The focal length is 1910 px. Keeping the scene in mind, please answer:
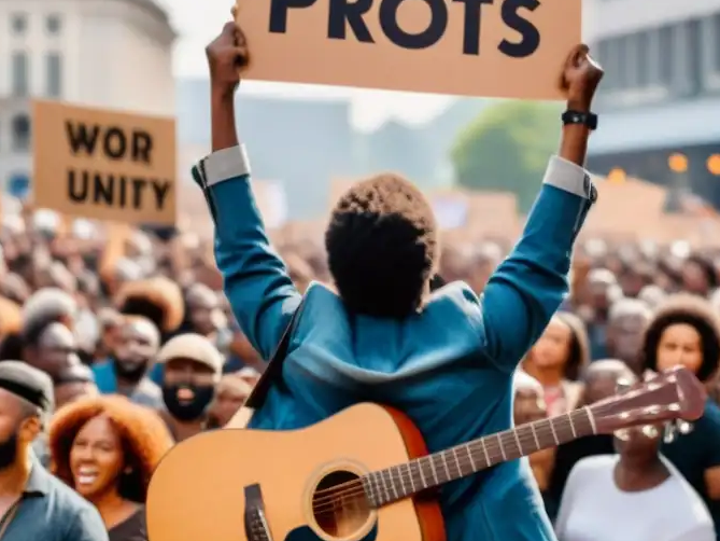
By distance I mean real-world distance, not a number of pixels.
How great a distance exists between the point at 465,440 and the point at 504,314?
0.28 m

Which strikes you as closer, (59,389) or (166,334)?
(59,389)

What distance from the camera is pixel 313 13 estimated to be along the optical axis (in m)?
4.69

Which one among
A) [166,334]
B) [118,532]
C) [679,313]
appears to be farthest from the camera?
[166,334]

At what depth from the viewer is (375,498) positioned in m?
3.86

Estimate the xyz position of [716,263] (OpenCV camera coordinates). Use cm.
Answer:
(320, -6, 1708)

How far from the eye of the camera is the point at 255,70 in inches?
180

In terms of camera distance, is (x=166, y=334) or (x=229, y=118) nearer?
(x=229, y=118)

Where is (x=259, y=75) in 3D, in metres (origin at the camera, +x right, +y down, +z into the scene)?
(-0.24, -0.47, 4.59)

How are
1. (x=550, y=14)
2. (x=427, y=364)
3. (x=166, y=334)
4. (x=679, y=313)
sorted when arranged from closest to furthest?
(x=427, y=364)
(x=550, y=14)
(x=679, y=313)
(x=166, y=334)

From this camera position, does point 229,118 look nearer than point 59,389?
Yes

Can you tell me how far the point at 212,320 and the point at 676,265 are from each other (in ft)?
20.8

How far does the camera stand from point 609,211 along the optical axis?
72.6 ft

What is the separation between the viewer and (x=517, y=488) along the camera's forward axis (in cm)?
394

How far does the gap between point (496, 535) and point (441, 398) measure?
0.30 metres

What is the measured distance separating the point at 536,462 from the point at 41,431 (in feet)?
6.06

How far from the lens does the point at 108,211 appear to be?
454 inches

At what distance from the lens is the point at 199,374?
7896 millimetres

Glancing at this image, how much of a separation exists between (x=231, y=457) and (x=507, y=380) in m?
0.61

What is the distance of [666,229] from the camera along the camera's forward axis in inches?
942

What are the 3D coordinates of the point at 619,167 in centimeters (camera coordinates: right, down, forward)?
(752, -298, 5516)

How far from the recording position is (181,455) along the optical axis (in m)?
4.08

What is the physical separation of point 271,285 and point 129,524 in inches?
80.8
